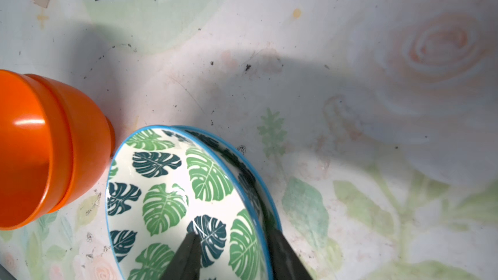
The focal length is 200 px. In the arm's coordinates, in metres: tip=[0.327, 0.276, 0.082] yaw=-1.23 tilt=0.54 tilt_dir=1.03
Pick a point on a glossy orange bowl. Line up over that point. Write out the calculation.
Glossy orange bowl: at (10, 137)
Spot straight below the gripper: (262, 187)
Gap right in the picture ~ -0.226 m
Gap up in the picture ~ 0.032 m
Picture right, in the arm's axes = (cos(yaw), sin(yaw)) = (cos(-1.23), sin(-1.23)) = (0.334, -0.942)
Picture up, in the arm's axes = (-sin(yaw), cos(yaw)) = (0.942, 0.334)
Move = gap right * picture right + gap up * picture up = -0.226 * (0.334, -0.942) + 0.032 * (0.942, 0.334) = (-0.045, 0.224) m
New position = tip + move = (0.327, 0.276) + (-0.045, 0.224) = (0.282, 0.500) m
Distance to move = sqrt((-0.045)**2 + 0.224**2) = 0.228 m
Lined up before moving (within 0.02 m)? 0.228 >= 0.02, so no
